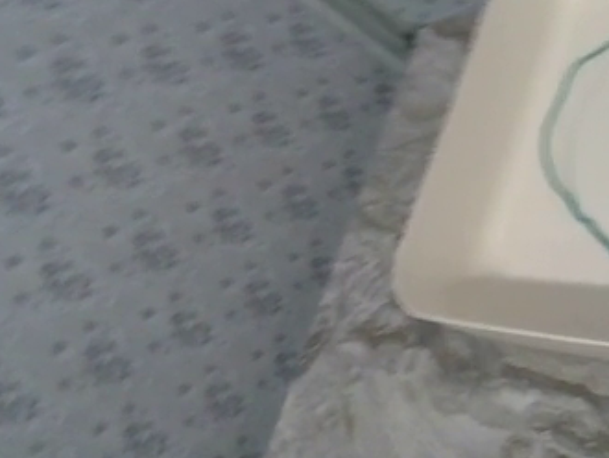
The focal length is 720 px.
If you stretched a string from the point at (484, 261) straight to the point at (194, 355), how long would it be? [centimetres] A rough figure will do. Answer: 33 cm
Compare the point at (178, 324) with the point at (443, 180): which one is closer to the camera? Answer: The point at (443, 180)
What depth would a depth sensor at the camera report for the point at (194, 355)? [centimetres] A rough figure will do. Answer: 76 cm
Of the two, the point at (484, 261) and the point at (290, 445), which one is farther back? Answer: The point at (290, 445)
